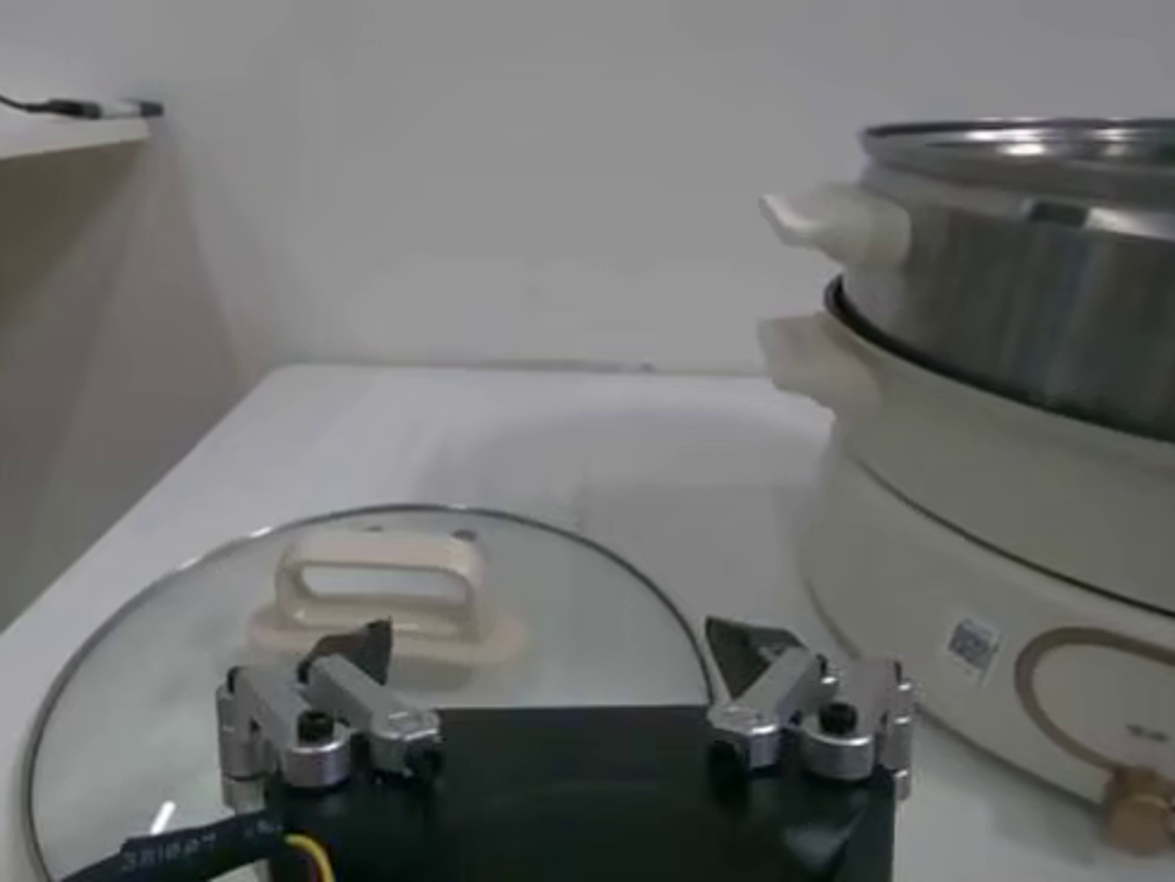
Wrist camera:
Can you tell how far the white handle at (842, 221) is from the camera, in meters? Leave out the unit.

0.295

gripper aperture needed for the white handle at (842, 221), in meters? Leave out the unit.

0.048

Give the depth of the lid at (473, 581) relative to the camera. [meters] Leave out the unit.

0.312

